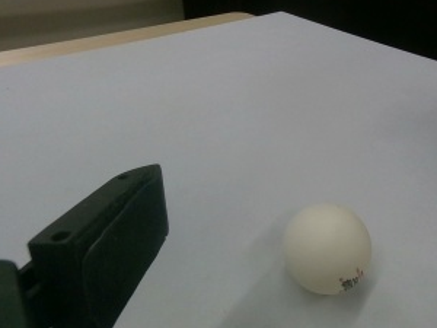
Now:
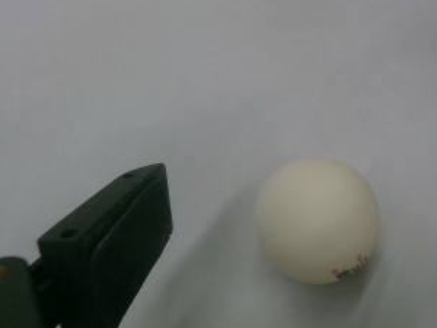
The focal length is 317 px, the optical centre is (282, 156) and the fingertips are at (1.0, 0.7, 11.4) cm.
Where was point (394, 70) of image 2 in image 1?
[381, 146]
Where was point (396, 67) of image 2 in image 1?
[384, 144]
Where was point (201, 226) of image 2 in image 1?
[237, 255]
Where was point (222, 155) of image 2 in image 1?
[250, 204]
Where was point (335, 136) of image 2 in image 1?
[337, 194]
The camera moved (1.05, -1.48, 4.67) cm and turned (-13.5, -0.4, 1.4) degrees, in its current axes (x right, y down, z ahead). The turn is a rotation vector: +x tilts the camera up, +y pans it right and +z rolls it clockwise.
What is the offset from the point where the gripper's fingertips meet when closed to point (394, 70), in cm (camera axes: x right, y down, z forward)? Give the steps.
In image 1: (381, 146)
Lens distortion: small
Corrected for the turn = (381, 146) rotated by (13.5, 0.4, -1.4) degrees = (386, 67)
Disparity in x = 386 - 394 = -8 px, too small to triangulate
Depth ≈ 19.3 cm
Right of the camera = (x - centre x) * depth / focal length = (394 - 282) * 19.3 / 317 = 6.8 cm
Down from the camera = (y - centre y) * depth / focal length = (70 - 156) * 19.3 / 317 = -5.2 cm
From the fingertips = (right, down, depth) - fingertips = (6.8, -5.2, 19.3) - (1.0, 0.7, 11.4) = (5.8, -5.9, 7.9) cm
Between the fingers? no
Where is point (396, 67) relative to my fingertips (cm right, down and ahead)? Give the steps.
In image 1: (384, 144)
Lens distortion: small
Corrected for the turn = (384, 144) rotated by (13.5, 0.4, -1.4) degrees = (389, 64)
Disparity in x = 389 - 396 = -7 px, too small to triangulate
Depth ≈ 19.6 cm
Right of the camera = (x - centre x) * depth / focal length = (396 - 282) * 19.6 / 317 = 7.0 cm
Down from the camera = (y - centre y) * depth / focal length = (67 - 156) * 19.6 / 317 = -5.5 cm
From the fingertips = (right, down, depth) - fingertips = (7.0, -5.5, 19.6) - (1.0, 0.7, 11.4) = (6.0, -6.2, 8.2) cm
Between the fingers? no
